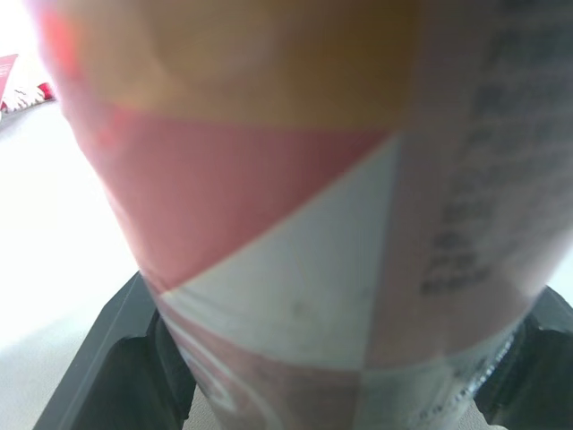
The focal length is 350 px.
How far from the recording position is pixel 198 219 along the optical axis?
0.05 meters

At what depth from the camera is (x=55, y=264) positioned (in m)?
0.14

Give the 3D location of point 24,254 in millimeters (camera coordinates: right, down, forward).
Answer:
(-108, 16, 143)

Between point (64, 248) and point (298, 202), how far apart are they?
138 mm

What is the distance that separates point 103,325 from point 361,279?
0.152ft

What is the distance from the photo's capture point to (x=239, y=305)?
5.5 cm

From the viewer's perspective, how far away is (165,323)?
0.07m

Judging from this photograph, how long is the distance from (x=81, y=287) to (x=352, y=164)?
12.1 cm

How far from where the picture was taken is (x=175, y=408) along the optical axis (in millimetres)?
69

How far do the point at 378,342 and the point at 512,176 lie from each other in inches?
1.22

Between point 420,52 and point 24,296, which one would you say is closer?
point 420,52

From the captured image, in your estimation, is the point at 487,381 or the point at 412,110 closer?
the point at 412,110

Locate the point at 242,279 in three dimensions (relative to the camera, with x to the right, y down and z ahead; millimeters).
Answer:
(-7, 10, 52)

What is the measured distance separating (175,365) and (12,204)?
16.7 cm

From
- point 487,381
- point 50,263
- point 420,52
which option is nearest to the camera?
point 420,52

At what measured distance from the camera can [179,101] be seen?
0.144ft

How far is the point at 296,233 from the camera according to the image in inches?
1.85

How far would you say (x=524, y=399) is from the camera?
0.202ft

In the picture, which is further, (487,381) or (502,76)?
(487,381)

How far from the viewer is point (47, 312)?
0.12 metres

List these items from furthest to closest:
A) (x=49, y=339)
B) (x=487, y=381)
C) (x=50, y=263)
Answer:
(x=50, y=263), (x=49, y=339), (x=487, y=381)

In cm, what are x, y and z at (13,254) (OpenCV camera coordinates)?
(-11.3, 1.6, 14.3)

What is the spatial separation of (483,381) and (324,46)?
0.07m
